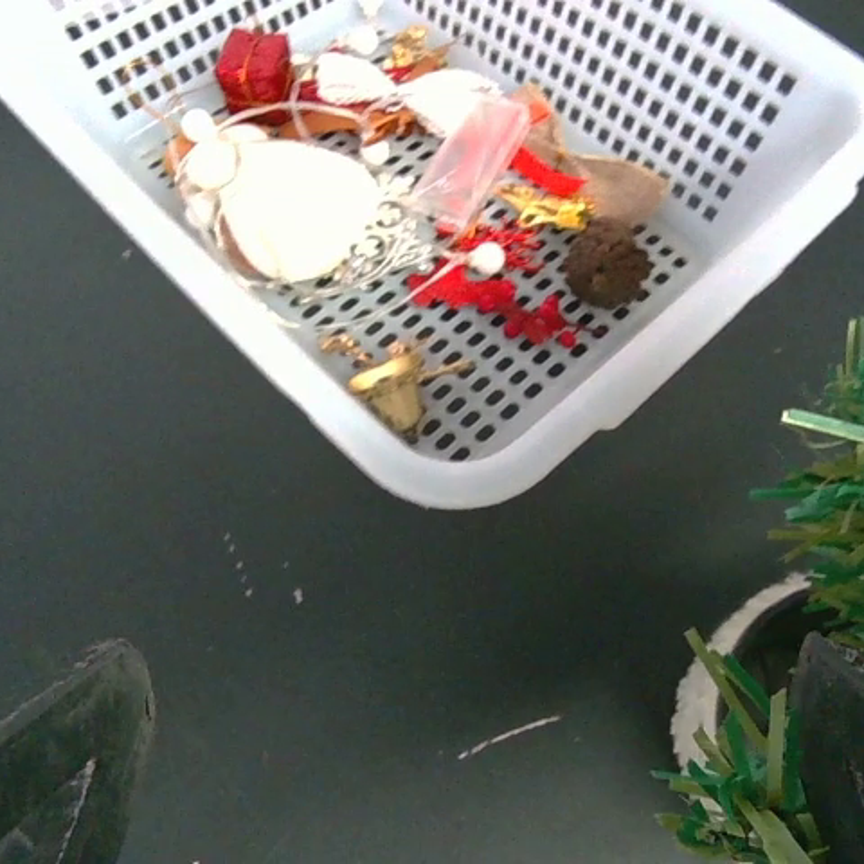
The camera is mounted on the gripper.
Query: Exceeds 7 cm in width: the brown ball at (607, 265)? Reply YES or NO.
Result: NO
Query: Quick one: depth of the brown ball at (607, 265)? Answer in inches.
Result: Approximately 13 in.
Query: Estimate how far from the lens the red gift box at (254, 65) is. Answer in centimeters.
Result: 36 cm or so.
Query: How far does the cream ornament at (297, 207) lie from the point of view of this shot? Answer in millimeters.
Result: Roughly 337 mm.
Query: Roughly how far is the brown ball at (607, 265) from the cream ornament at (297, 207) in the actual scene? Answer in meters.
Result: Somewhere around 0.15 m.
